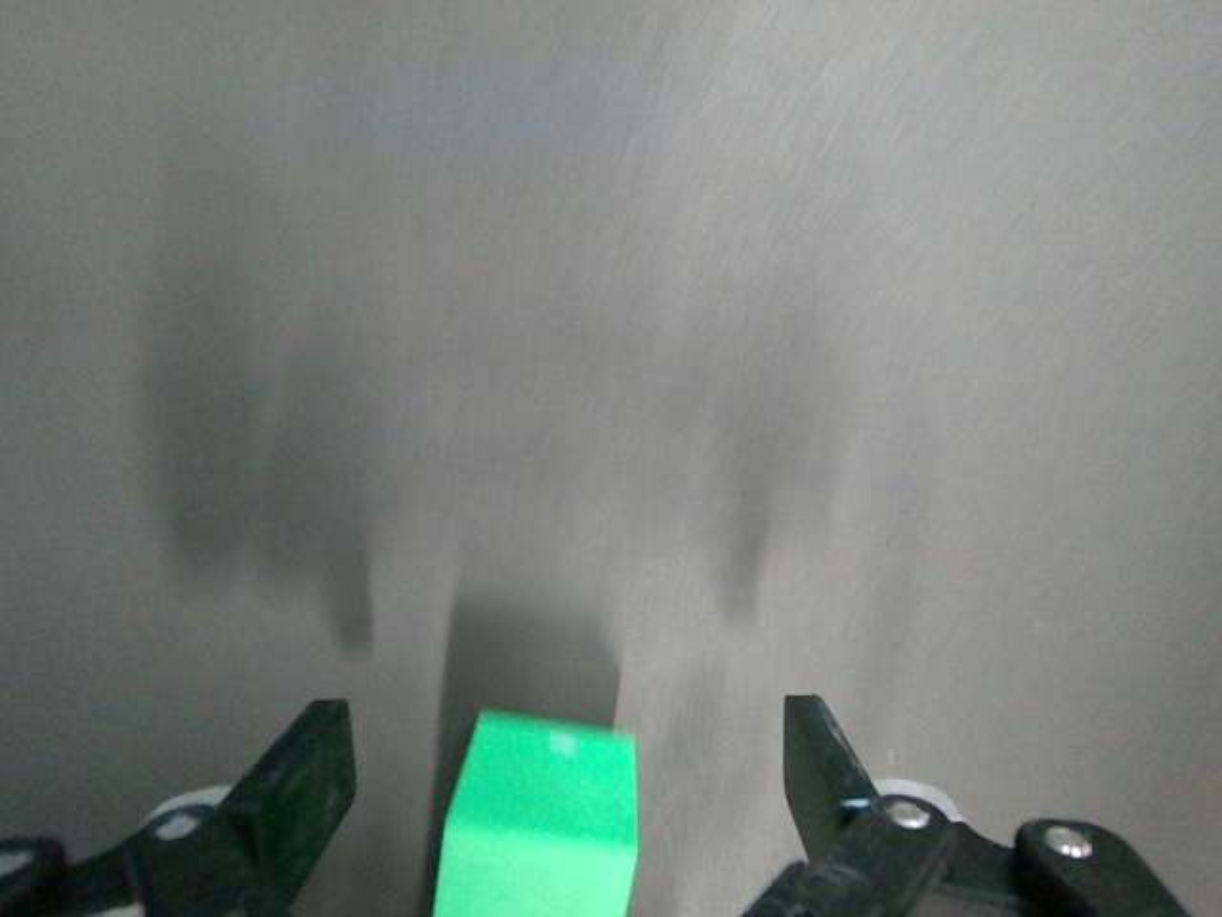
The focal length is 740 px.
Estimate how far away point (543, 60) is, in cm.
16.3
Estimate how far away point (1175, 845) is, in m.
0.199
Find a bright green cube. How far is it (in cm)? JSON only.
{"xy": [541, 822], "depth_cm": 14.3}
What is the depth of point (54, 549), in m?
0.169
